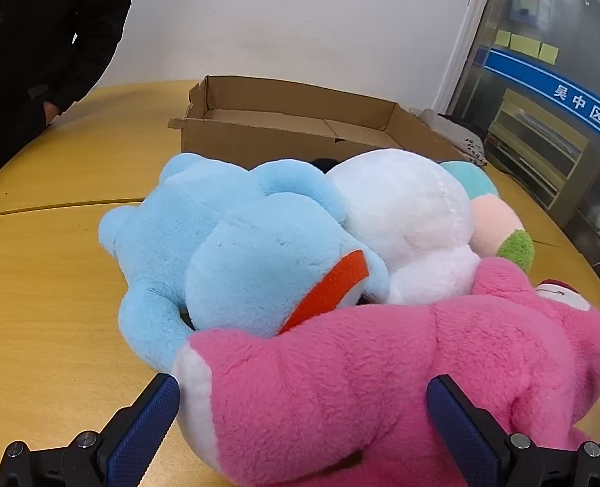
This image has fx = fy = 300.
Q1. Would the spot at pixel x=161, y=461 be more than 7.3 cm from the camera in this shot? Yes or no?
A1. Yes

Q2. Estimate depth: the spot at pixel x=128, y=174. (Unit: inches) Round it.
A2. 15 in

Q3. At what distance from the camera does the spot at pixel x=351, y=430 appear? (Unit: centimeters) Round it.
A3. 11 cm

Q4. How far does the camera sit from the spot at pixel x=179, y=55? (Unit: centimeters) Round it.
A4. 82 cm

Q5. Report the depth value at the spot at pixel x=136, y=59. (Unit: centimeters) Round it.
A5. 78 cm

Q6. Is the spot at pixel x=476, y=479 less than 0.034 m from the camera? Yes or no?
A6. No

